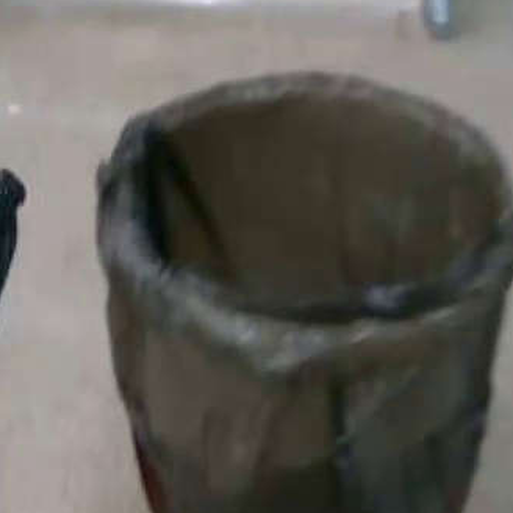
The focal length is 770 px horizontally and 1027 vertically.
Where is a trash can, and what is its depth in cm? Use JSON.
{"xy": [310, 233], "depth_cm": 58.7}
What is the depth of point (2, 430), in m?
0.678
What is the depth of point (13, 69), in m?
1.270
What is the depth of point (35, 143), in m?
1.085
